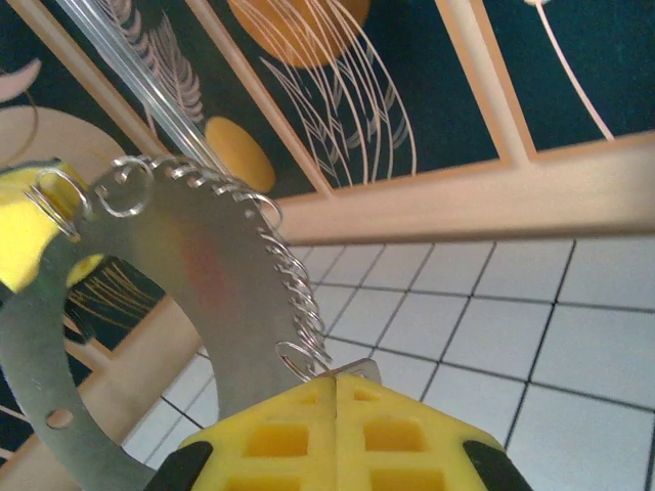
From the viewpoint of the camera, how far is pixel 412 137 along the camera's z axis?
1.796 ft

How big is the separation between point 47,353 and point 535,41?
17.88 inches

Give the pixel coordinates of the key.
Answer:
(355, 371)

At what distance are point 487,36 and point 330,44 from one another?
0.198m

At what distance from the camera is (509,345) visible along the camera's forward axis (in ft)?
1.417

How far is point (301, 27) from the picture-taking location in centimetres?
51.8

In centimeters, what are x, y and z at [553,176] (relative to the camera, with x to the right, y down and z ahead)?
(26.7, -8.7, 47.4)

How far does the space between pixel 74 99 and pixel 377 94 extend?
55.6cm

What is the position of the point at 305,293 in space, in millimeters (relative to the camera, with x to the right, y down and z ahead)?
(-11, 22, 206)

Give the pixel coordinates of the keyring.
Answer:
[195, 266]

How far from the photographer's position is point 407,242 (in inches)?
26.79

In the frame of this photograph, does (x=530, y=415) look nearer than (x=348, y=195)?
Yes

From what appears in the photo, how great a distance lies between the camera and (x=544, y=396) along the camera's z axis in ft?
1.221

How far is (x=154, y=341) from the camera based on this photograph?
802 millimetres

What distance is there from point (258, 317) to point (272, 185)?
65.6 cm

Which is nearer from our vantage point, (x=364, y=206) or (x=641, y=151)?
(x=641, y=151)

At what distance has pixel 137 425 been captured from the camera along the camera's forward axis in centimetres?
72.5

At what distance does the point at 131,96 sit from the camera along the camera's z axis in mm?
781

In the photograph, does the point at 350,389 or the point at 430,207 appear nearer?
the point at 350,389
